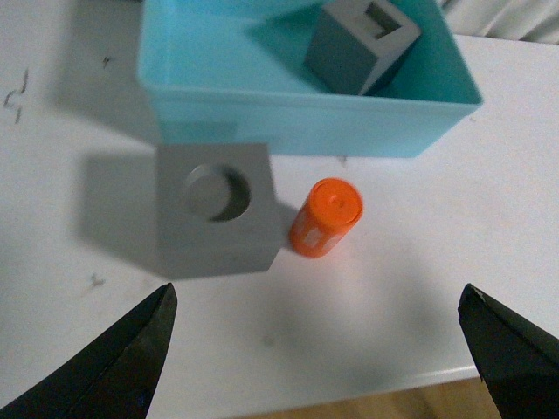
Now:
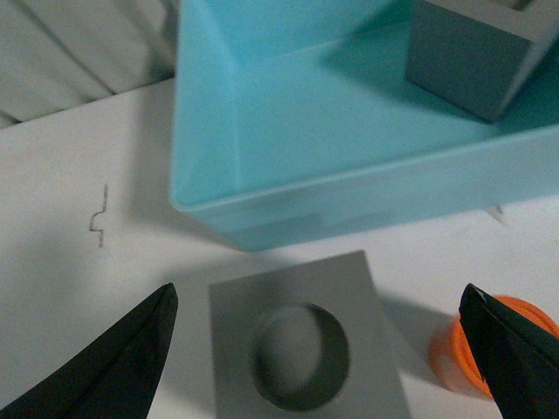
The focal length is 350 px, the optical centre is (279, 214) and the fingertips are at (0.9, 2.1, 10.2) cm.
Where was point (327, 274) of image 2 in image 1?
[243, 151]
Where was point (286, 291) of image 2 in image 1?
[214, 156]
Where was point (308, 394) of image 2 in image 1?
[221, 217]
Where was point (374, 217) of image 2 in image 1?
[268, 141]
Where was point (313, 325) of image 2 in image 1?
[226, 184]
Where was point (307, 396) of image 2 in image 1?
[220, 218]
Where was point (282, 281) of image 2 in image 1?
[213, 150]
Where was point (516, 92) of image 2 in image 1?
[367, 90]
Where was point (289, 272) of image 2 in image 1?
[218, 146]
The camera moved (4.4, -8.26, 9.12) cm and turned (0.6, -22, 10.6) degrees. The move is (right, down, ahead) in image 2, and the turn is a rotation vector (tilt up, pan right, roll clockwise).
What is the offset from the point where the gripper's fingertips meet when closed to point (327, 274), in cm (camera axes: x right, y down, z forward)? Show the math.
In image 1: (243, 151)
Lens distortion: small
Without the rotation = (243, 151) rotated by (-0.6, 22, -10.6) degrees = (368, 148)
Shift in y = 148 − 274 = -126 px
Pixels from centre = 148 − 214 = -66 px
Depth = (focal length × move down − pixels from centre × move ahead) / shift = (350 × (-8.26) − (-66) × 9.12) / (-126) = (-2891 − (-601.92)) / (-126) = -2289.08 / (-126) = 18.2 cm
Right of the camera = (x − centre x) × depth / focal length = (327 − 279) × 18.2 / 350 = 2.5 cm
Down from the camera = (y − centre y) × depth / focal length = (274 − 214) × 18.2 / 350 = 3.1 cm
Offset = (right, down, depth) − fingertips = (2.5, 3.1, 18.2) − (0.9, 2.1, 10.2) = (1.6, 1.0, 8.0) cm
Between the fingers? no
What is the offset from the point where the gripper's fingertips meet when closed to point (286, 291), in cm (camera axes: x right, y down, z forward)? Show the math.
In image 1: (214, 156)
Lens distortion: small
Without the rotation = (214, 156) rotated by (-0.6, 22, -10.6) degrees = (340, 160)
Shift in y = 160 − 291 = -131 px
Pixels from centre = 160 − 214 = -54 px
Depth = (focal length × move down − pixels from centre × move ahead) / shift = (350 × (-8.26) − (-54) × 9.12) / (-131) = (-2891 − (-492.48)) / (-131) = -2398.52 / (-131) = 18.3 cm
Right of the camera = (x − centre x) × depth / focal length = (286 − 279) × 18.3 / 350 = 0.4 cm
Down from the camera = (y − centre y) × depth / focal length = (291 − 214) × 18.3 / 350 = 4.0 cm
Offset = (right, down, depth) − fingertips = (0.4, 4.0, 18.3) − (0.9, 2.1, 10.2) = (-0.5, 1.9, 8.1) cm
Between the fingers? no
